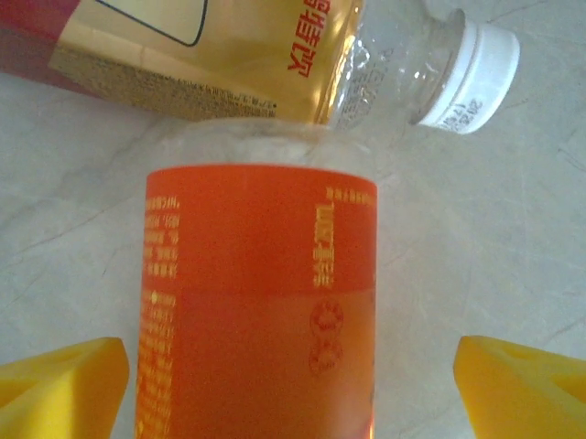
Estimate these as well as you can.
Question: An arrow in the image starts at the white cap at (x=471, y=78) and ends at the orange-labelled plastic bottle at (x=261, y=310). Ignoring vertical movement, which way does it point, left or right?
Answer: Left.

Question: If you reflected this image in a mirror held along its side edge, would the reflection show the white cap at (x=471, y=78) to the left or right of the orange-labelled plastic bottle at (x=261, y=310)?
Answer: Left.

